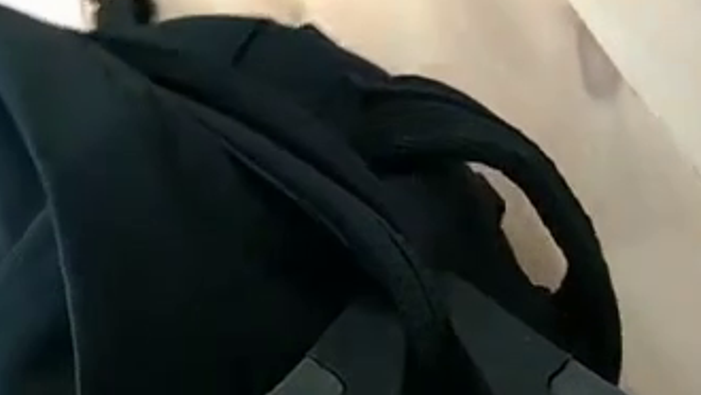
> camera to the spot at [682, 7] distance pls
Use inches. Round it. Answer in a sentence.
From the viewpoint of this photo, the spot at [682, 7] is 8 in away.
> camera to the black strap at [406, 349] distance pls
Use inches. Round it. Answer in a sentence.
From the viewpoint of this photo, the black strap at [406, 349] is 3 in away.
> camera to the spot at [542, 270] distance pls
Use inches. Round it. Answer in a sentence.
From the viewpoint of this photo, the spot at [542, 270] is 8 in away.
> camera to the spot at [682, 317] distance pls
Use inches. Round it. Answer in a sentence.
From the viewpoint of this photo, the spot at [682, 317] is 7 in away.
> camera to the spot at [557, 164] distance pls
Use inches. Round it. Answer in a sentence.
From the viewpoint of this photo, the spot at [557, 164] is 8 in away.
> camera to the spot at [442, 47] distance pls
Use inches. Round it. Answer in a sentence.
From the viewpoint of this photo, the spot at [442, 47] is 9 in away.
